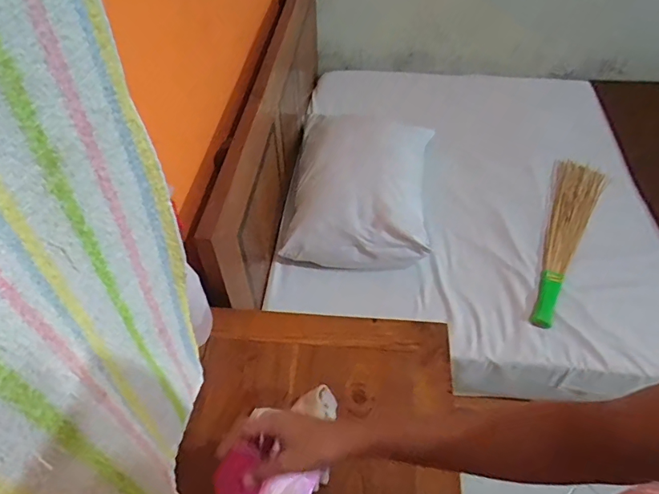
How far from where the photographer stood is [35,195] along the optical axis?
26.6 cm

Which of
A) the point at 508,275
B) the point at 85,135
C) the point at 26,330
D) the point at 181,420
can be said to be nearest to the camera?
the point at 26,330

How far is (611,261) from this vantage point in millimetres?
1223

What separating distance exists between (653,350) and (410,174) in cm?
69.8

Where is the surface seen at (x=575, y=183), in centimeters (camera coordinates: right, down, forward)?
(74.0, -19.2, 142.9)

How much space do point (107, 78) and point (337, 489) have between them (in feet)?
1.774

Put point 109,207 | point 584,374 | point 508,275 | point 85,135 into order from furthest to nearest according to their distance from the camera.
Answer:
point 508,275, point 584,374, point 109,207, point 85,135

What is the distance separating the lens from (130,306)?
0.382 meters

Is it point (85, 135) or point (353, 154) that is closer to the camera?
point (85, 135)

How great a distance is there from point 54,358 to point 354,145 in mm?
1098

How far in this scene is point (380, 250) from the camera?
1.088 metres

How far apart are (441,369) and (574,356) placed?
461 mm

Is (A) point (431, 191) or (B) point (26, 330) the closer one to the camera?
(B) point (26, 330)

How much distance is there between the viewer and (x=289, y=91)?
1.423m

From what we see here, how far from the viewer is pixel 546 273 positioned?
45.08 inches

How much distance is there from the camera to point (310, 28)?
157.0cm

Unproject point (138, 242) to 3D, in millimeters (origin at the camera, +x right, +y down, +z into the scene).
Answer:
(-153, -4, 379)

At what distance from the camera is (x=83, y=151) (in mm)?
296

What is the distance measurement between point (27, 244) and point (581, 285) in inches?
46.74

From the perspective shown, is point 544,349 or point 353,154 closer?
point 544,349

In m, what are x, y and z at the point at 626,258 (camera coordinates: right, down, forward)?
(0.773, 0.030, 1.236)

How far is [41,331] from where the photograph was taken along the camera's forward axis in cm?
24.6

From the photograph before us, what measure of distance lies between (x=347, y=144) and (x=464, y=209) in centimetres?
38.5
